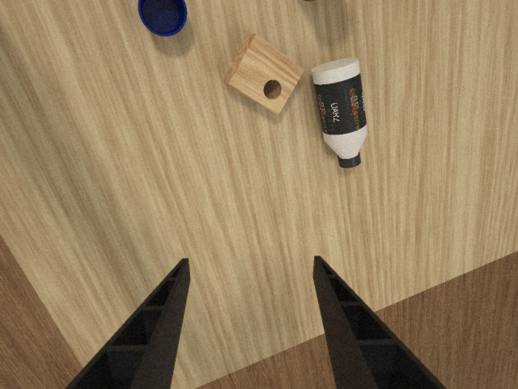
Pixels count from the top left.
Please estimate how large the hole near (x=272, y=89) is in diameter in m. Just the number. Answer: 0.022
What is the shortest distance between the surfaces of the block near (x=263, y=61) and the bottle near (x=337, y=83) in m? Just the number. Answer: 0.014
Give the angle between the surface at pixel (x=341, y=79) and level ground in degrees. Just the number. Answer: 18
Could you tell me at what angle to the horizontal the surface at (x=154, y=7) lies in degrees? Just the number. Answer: 0
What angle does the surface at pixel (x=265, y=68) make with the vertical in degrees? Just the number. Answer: 90
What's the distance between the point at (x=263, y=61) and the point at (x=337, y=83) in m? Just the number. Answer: 0.090
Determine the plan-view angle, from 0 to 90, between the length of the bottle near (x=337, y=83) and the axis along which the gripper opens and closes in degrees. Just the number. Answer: 74
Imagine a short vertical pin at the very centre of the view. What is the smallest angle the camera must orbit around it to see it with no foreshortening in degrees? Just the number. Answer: 61
